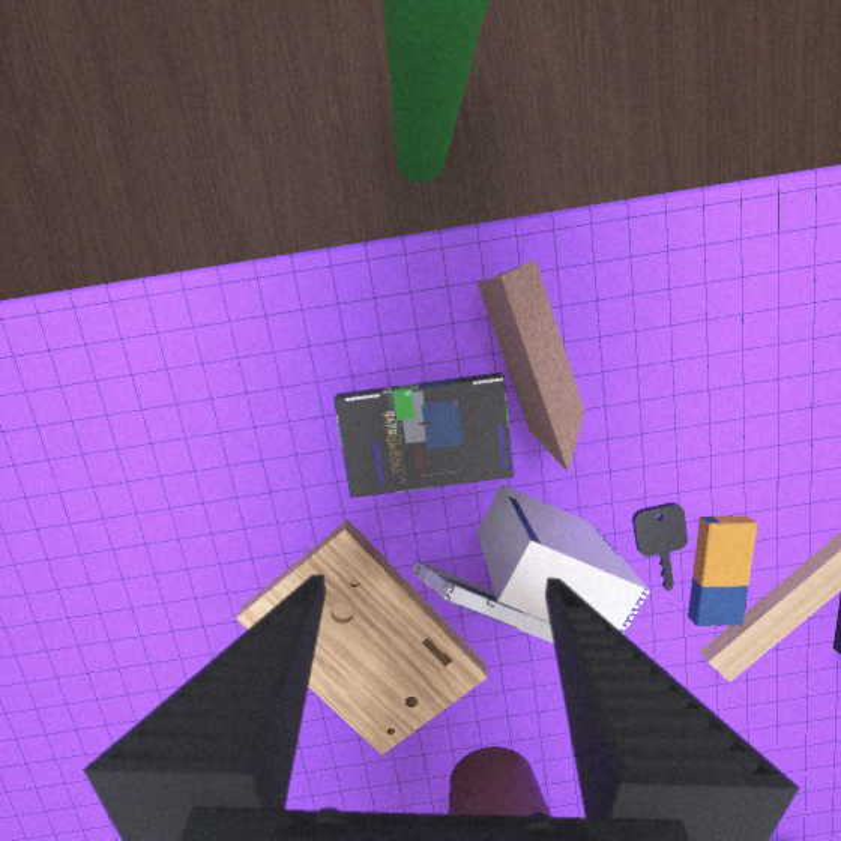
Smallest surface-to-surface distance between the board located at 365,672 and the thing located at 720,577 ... 12 centimetres
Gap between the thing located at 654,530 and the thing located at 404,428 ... 8 centimetres
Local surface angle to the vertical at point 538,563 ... 90°
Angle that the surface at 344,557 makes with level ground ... 0°
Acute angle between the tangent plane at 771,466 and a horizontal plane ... 0°
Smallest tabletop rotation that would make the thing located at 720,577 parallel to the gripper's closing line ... 89°
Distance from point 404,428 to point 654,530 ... 15 centimetres
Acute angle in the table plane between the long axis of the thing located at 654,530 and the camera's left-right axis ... 77°
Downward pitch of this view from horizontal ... 77°
